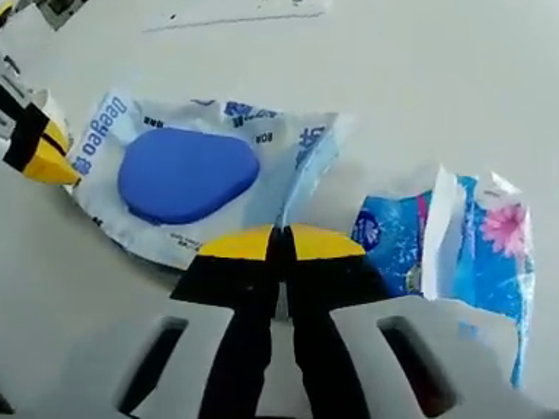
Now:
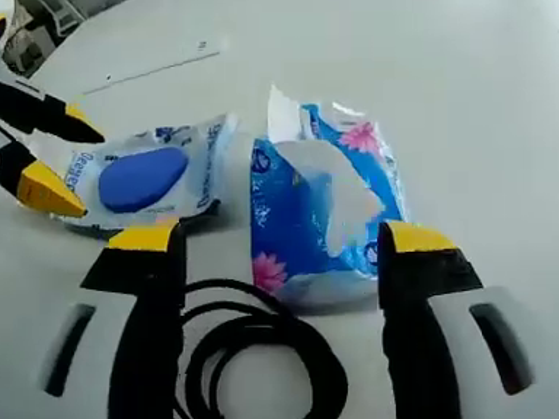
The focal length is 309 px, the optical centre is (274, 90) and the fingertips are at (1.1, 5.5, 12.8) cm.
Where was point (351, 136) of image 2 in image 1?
[497, 221]
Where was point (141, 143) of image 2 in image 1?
[201, 114]
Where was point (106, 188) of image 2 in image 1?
[133, 175]
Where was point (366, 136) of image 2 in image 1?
[514, 227]
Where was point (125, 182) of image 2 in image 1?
[164, 177]
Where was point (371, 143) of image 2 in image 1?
[518, 240]
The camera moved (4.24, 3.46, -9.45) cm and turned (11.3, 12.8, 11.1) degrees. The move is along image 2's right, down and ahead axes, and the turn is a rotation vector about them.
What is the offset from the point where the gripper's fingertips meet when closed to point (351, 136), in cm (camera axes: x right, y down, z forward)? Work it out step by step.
Same point in image 1: (497, 221)
Lens distortion: too large to triangulate
Depth ≈ 23.5 cm
Right of the camera ≈ 6.0 cm
Down from the camera ≈ 3.6 cm
Offset = (right, down, depth) - fingertips = (6.0, 3.6, 23.5) - (1.1, 5.5, 12.8) = (4.9, -1.9, 10.7) cm
Is that point where the fingertips would close? no
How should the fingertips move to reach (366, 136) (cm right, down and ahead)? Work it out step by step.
Same point in image 1: (514, 227)
Lens distortion: too large to triangulate
Depth ≈ 23.3 cm
Right of the camera ≈ 7.1 cm
Down from the camera ≈ 3.6 cm
Offset = (right, down, depth) - fingertips = (7.1, 3.6, 23.3) - (1.1, 5.5, 12.8) = (6.0, -1.9, 10.5) cm
Is that point where the fingertips would close? no
